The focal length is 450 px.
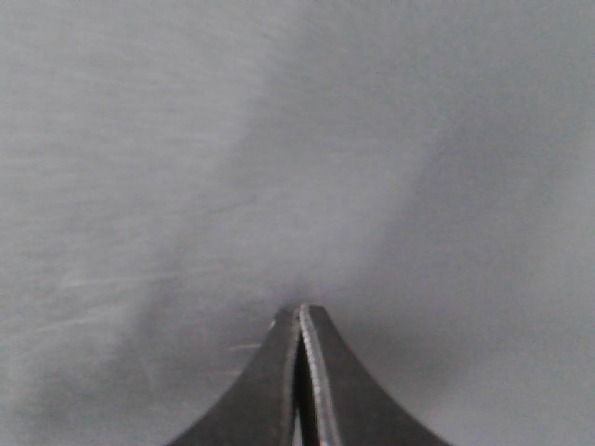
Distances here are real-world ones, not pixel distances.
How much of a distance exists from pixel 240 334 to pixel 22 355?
0.152 ft

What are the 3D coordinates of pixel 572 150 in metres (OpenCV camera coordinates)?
(0.084, -0.020, 0.143)

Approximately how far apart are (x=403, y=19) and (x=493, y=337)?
0.316 feet

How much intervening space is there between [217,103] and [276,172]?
0.022 meters

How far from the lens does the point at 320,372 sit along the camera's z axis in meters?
0.083

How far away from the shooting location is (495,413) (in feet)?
0.470

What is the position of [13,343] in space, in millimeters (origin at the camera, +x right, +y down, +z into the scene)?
(-60, 27, 95)

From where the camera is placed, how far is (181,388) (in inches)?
4.26

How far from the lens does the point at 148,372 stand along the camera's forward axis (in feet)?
0.352

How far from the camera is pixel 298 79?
112 millimetres

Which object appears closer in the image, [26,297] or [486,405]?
[26,297]

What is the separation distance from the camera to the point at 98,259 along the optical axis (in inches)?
3.97

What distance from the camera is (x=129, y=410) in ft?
0.342

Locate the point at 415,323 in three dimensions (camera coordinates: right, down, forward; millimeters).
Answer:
(33, 32, 132)

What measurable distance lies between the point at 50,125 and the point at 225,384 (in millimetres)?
71

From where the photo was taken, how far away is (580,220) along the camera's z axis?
14.2 cm

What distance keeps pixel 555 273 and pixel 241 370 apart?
10.0cm

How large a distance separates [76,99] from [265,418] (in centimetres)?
7.5

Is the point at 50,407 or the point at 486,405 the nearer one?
the point at 50,407

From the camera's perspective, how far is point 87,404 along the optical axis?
0.102 metres
